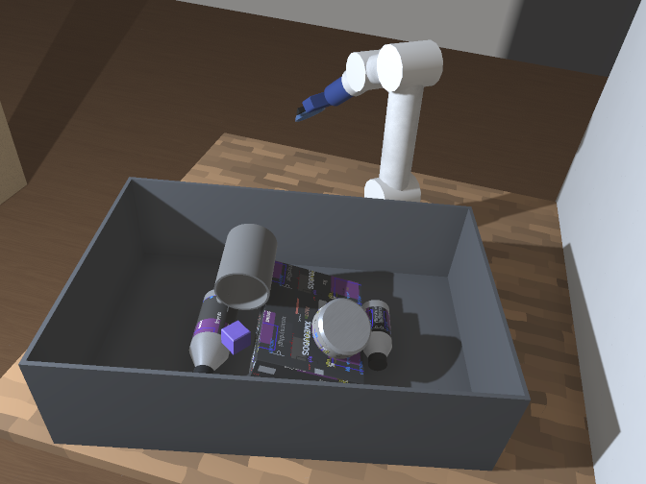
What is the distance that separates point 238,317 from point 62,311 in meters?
0.292

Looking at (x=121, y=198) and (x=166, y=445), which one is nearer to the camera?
(x=166, y=445)

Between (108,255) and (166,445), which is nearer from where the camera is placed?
(166,445)

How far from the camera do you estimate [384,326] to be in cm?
86.9

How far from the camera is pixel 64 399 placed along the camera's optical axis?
0.663 meters

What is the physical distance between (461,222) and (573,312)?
278 mm

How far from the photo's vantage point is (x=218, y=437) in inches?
27.85

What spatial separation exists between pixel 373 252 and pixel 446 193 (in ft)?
1.198

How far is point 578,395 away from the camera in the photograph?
2.795ft

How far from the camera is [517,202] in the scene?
1.278 meters

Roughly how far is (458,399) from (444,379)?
0.221 m

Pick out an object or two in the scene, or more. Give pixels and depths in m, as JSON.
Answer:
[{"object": "bottle", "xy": [379, 334], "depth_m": 0.852}, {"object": "mug", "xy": [247, 259], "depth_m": 0.796}, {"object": "block", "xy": [236, 337], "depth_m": 0.783}, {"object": "box", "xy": [292, 328], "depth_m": 0.803}]

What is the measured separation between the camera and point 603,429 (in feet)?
2.470

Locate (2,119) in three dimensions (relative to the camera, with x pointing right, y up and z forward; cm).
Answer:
(-143.8, 55.0, 244.4)

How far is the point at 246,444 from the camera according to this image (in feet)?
2.349

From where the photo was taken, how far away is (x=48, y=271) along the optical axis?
2.239m

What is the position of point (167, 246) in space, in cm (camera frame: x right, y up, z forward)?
(-29.3, -0.8, 102.1)

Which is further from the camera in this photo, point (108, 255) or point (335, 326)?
point (108, 255)
